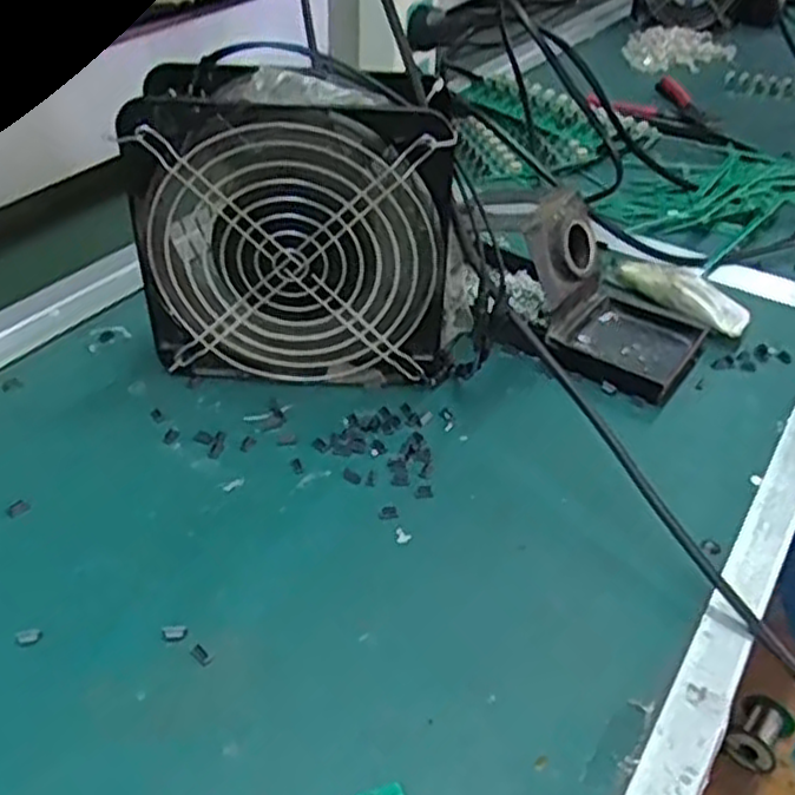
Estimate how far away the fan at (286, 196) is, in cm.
42.8
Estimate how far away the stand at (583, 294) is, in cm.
47.7
